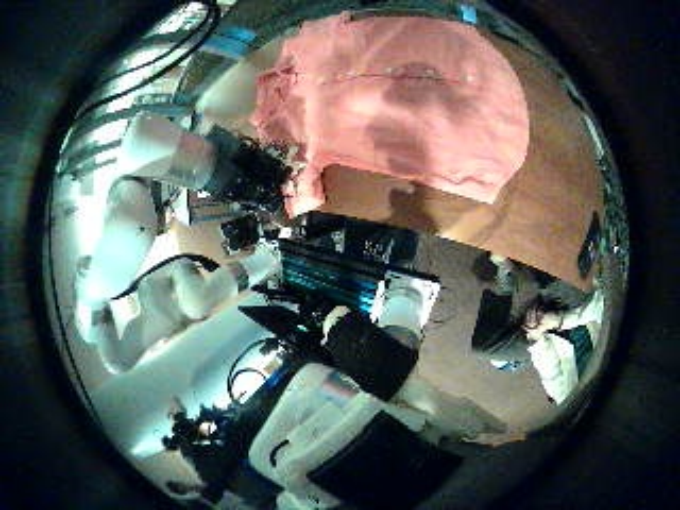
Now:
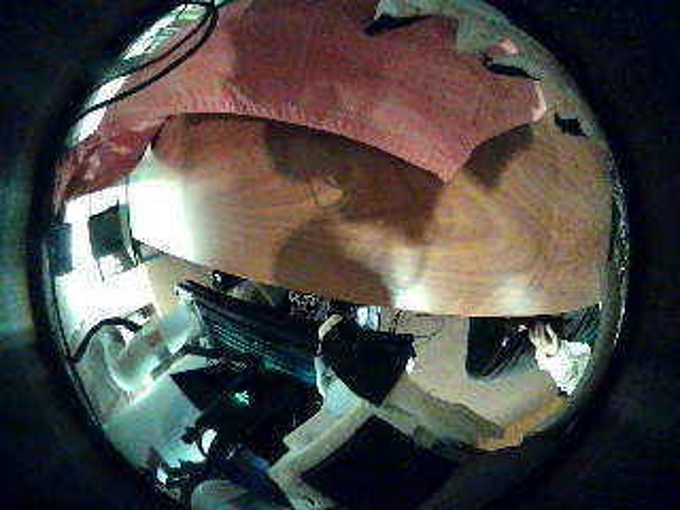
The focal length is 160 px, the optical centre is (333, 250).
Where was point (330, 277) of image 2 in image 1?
[413, 218]
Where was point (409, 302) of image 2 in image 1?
[443, 232]
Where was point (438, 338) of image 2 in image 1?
[450, 325]
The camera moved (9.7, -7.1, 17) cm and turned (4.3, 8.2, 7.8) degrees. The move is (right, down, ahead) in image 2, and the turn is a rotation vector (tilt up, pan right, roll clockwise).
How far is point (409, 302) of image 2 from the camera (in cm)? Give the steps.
In image 1: (443, 232)
Lens distortion: too large to triangulate
Depth by eye: about 10.1 cm
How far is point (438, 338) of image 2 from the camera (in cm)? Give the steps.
In image 1: (450, 325)
Lens distortion: too large to triangulate
Depth by eye: about 86.0 cm
